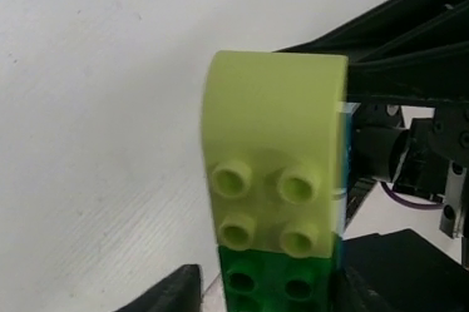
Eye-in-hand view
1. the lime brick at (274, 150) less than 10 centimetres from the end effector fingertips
yes
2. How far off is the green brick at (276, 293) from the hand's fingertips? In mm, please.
14
